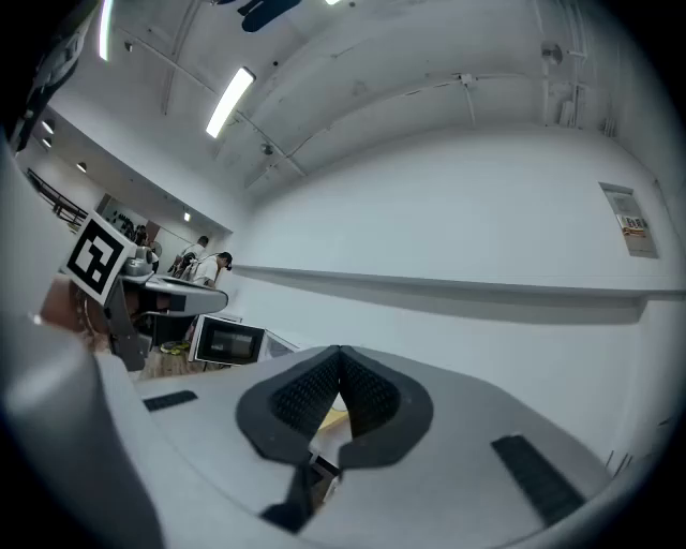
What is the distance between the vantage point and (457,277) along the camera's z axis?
0.733 m

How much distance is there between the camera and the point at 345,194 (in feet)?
5.073

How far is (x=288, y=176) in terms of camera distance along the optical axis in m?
2.458

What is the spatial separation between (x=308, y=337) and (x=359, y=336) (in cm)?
48.1

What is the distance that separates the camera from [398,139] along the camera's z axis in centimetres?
147.9

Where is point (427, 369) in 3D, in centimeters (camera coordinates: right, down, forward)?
(4.4, 5.1, 7.1)

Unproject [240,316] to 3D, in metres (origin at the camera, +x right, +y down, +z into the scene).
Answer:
(-1.446, 0.644, 2.022)

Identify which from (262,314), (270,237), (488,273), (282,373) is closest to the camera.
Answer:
(282,373)

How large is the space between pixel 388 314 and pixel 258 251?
78.27 inches

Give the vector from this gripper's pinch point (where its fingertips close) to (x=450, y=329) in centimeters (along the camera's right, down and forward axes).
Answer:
(61.3, 27.5, 67.6)

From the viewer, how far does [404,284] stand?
41.04 inches

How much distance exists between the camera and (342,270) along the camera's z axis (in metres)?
1.171

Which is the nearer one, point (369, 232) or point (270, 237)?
point (369, 232)

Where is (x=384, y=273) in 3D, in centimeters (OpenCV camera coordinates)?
(25.5, 1.6, 97.8)

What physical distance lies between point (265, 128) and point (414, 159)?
205.0 centimetres

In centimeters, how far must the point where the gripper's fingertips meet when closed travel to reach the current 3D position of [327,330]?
119.8

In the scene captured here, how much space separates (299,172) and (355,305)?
7.420 feet

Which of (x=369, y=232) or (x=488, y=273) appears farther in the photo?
(x=369, y=232)

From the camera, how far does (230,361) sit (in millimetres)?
730

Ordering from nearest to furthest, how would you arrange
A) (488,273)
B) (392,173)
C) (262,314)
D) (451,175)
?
(488,273) < (451,175) < (392,173) < (262,314)

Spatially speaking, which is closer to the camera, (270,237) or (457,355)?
(457,355)

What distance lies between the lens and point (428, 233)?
915 mm

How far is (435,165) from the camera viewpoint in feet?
3.508

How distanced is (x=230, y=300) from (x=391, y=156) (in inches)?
123.09

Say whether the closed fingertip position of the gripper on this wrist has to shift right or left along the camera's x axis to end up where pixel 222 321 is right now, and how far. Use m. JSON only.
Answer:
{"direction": "left", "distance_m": 0.629}

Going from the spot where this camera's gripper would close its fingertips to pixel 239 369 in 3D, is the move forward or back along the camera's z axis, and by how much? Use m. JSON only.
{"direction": "back", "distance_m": 0.040}

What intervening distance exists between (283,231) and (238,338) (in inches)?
58.77
